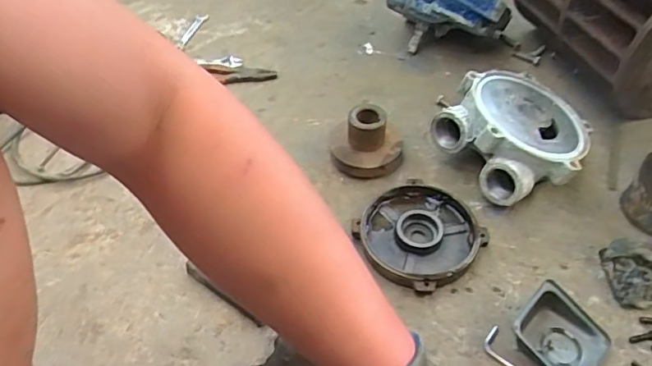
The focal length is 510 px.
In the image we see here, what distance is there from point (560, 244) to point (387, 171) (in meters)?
0.254

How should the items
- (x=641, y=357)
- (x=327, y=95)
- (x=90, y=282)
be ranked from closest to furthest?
(x=641, y=357) < (x=90, y=282) < (x=327, y=95)

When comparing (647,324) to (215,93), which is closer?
(215,93)

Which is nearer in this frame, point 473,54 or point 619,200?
point 619,200

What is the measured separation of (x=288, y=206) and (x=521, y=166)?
1.577 ft

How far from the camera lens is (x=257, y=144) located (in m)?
0.280

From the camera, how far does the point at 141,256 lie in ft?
2.271

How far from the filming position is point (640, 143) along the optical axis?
0.824 meters

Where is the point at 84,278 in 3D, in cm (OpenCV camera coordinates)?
(-31.4, 12.5, 66.4)

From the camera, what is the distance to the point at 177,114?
0.268 m

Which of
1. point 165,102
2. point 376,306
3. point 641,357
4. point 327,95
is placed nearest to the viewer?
point 165,102

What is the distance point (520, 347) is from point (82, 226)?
601mm

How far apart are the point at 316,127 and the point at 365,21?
1.248 ft

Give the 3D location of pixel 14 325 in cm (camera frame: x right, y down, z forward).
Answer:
(-17.3, 7.9, 28.3)

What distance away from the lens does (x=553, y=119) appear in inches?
29.88

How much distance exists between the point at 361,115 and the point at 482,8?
31.9cm

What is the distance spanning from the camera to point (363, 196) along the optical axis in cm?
73.1

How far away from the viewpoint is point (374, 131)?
727 millimetres

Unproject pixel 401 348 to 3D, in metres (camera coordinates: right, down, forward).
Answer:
(0.045, 0.100, 0.308)

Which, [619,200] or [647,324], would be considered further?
[619,200]

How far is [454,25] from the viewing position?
37.85 inches

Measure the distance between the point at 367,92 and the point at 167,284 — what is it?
1.548 ft

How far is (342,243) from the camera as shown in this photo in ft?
1.007
